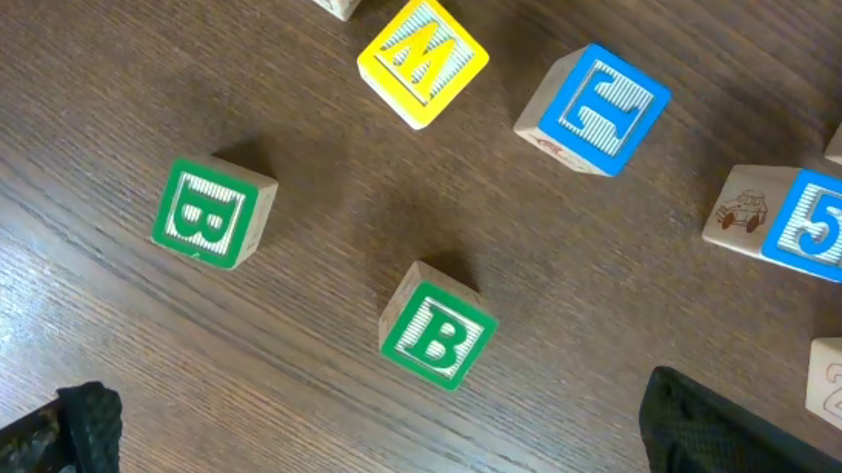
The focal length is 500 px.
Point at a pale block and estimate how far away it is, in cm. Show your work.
Position in the image: (831, 385)
Opposite edges: (831, 339), (831, 422)
Apparent span = 422 - 339 = 83 px
Physical span ≈ 3.2 cm
Distance from the camera = focal length × physical span / apparent span = 500 × 3.2 / 83 = 19.3 cm
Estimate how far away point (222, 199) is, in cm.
16.4
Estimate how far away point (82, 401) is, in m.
0.081
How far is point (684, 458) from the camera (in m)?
0.076
